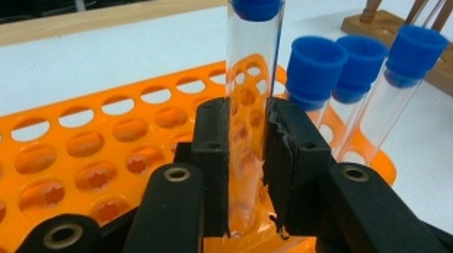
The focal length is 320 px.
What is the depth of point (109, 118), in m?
0.168
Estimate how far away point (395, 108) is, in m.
0.127
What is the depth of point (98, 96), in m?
0.181
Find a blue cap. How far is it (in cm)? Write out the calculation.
Location: (318, 57)
Opposite edges: (289, 62), (335, 83)
Size in the image = sqrt((335 - 289)^2 + (83 - 62)^2) = 51 px
Real size ≈ 1.5 cm
Depth = focal length * real size / size in the image = 320 * 1.5 / 51 = 9.4 cm
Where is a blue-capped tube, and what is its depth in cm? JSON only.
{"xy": [420, 45], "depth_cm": 10.6}
